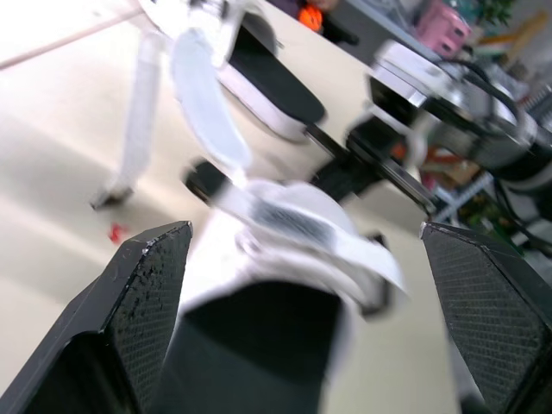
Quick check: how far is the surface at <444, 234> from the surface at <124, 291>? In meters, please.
0.079

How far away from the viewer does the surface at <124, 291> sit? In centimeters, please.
6.2

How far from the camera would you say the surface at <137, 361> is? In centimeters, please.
6.6

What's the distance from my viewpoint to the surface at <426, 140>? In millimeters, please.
263

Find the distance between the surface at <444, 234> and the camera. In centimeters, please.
9.2

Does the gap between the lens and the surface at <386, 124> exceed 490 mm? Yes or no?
no

